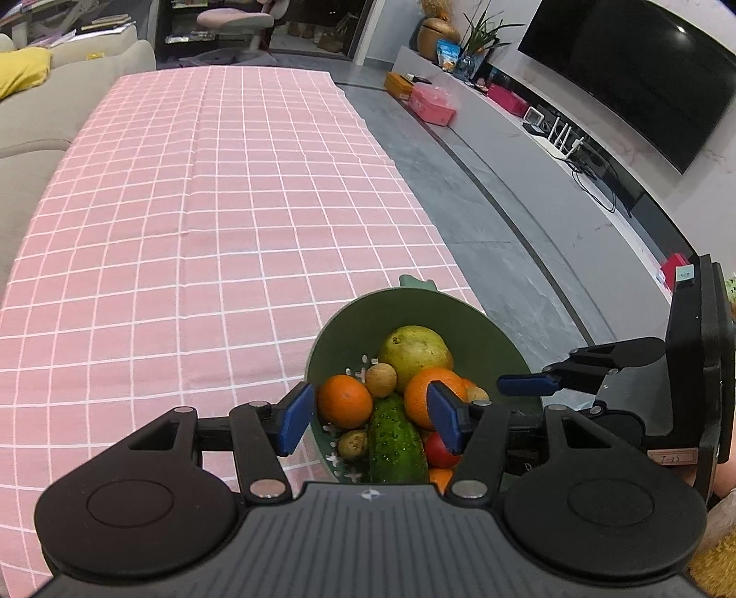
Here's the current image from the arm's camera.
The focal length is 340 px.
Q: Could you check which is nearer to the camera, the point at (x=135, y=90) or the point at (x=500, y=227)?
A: the point at (x=135, y=90)
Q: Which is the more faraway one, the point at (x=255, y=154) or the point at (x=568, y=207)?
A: the point at (x=568, y=207)
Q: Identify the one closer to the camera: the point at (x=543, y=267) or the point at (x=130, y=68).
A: the point at (x=130, y=68)
